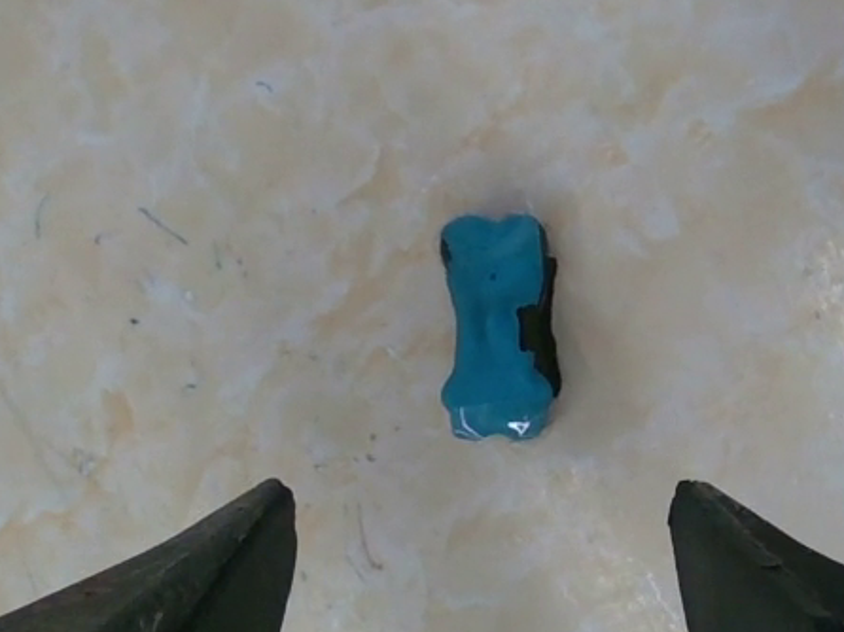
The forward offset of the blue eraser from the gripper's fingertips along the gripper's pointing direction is 0.090 m.
